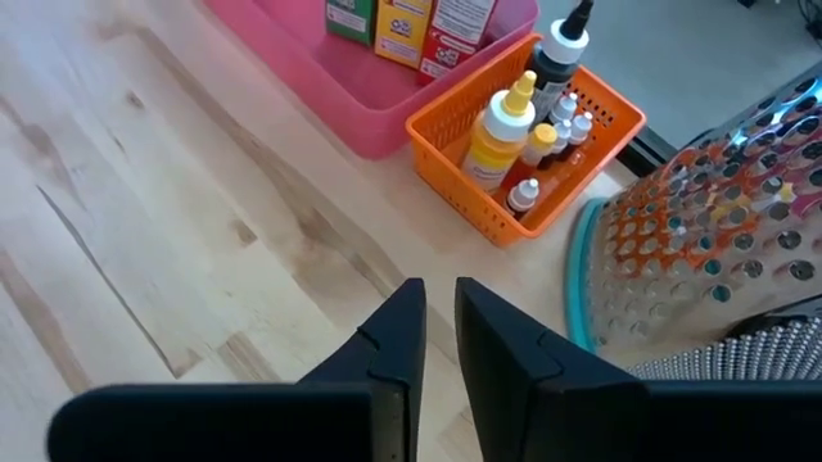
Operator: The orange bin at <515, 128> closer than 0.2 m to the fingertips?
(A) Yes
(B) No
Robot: (A) Yes
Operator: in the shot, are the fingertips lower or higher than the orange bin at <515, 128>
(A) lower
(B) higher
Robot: (A) lower
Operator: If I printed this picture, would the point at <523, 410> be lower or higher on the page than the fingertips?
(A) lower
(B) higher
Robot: (A) lower
